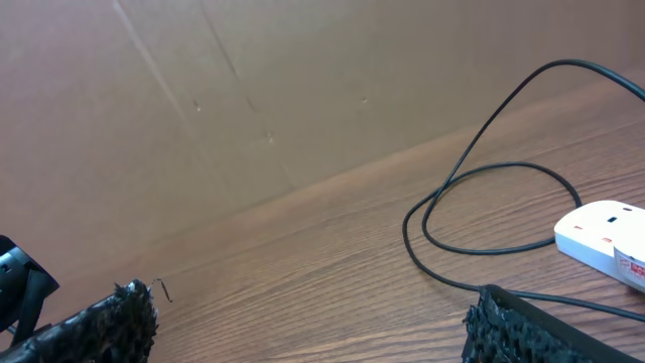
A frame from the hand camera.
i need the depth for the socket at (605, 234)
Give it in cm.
26.1
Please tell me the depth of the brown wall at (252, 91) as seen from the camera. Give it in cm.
59.7
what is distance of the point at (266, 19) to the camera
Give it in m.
0.544
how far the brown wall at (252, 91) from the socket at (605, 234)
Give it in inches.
20.8
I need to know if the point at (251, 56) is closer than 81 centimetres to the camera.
Yes
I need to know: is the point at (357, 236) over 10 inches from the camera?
Yes
